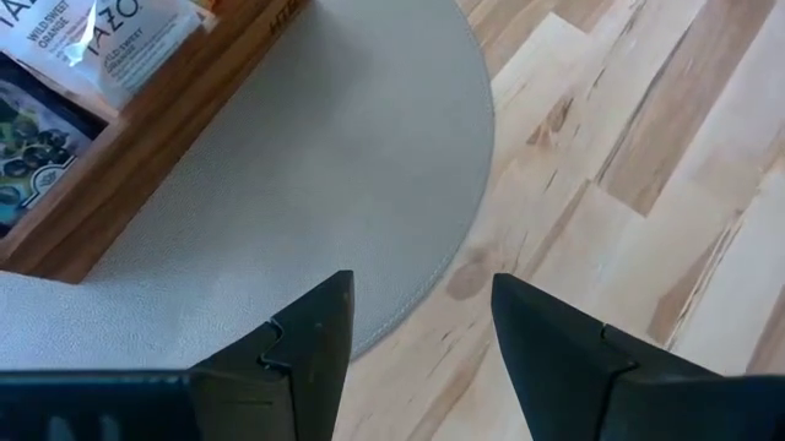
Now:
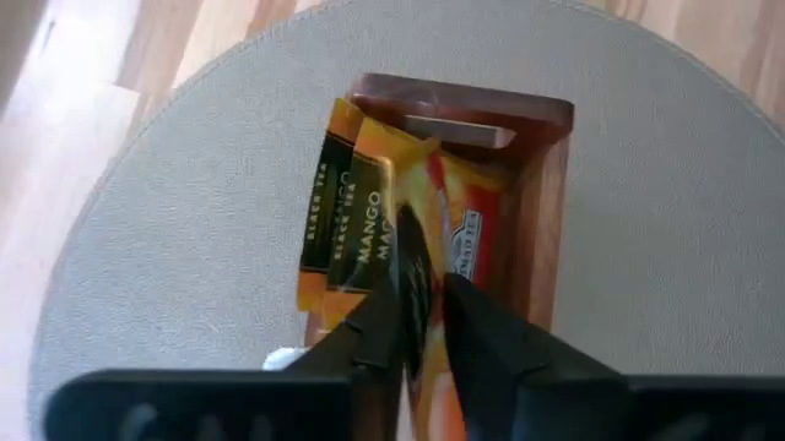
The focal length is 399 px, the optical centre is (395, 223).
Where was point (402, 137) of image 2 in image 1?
out of view
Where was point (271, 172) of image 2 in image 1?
out of view
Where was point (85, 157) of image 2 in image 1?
out of view
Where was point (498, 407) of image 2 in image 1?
on the gripper
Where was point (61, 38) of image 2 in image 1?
out of view
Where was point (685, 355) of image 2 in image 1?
[349, 132]
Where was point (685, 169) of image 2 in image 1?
[404, 38]
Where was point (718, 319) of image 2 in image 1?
[381, 120]
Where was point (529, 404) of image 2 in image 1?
on the gripper
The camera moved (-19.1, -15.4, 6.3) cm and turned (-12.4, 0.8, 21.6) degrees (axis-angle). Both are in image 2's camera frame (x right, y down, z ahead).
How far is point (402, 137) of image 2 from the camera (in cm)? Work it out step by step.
Match in image 1: out of view, so can't triangulate
Depth ≈ 12.2 cm
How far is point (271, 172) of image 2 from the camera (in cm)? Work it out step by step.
Match in image 1: out of view, so can't triangulate
Depth ≈ 18.4 cm
